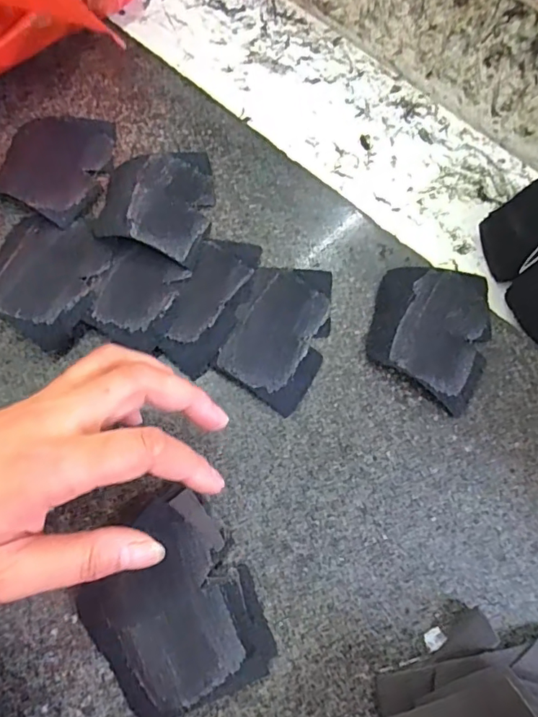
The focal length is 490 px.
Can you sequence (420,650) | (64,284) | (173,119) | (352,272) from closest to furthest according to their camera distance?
(420,650) → (64,284) → (352,272) → (173,119)

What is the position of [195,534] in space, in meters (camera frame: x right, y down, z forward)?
(-0.040, 0.096, 0.265)

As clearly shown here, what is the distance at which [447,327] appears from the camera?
0.318m

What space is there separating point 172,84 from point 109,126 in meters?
0.064

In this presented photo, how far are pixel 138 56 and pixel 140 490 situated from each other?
340 mm

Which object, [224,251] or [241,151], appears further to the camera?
[241,151]

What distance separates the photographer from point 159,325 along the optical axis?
30.5cm

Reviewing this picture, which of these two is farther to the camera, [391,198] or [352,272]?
[391,198]

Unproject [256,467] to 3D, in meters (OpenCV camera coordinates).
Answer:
(-0.008, 0.065, 0.290)

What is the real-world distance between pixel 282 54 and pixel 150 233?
23.9 cm

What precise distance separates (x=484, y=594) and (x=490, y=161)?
0.329 m

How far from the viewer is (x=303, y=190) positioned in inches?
14.18

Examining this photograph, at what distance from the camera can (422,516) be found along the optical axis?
0.936 feet

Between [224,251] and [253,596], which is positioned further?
[224,251]

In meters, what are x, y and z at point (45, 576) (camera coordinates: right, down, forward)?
(-0.092, 0.090, 0.199)

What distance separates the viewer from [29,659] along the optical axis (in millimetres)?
248

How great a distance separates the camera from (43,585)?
20.0 centimetres

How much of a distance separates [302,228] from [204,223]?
0.069m

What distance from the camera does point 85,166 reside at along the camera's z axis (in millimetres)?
344

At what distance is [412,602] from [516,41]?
0.388 m

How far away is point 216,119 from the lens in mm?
378

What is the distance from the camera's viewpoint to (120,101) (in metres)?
0.378

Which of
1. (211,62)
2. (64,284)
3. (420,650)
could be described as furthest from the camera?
(211,62)
